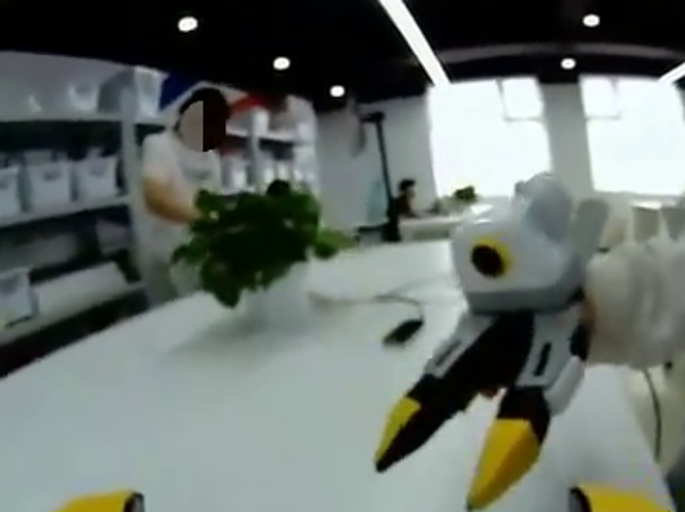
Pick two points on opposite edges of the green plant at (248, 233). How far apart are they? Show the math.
Actual span: about 28.5 cm
Edges: (189, 264), (315, 199)
Span in pixels = sqrt((315 - 189)^2 + (264 - 199)^2) = 142 px
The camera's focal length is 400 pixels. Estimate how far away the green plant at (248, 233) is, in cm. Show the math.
Depth = focal length * actual span / span in pixels = 400 * 28.5 / 142 = 80.3 cm
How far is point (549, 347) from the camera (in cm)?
21.4
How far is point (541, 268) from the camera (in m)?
0.22
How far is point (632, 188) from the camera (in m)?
4.16
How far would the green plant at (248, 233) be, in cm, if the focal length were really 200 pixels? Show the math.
Depth = focal length * actual span / span in pixels = 200 * 28.5 / 142 = 40.1 cm
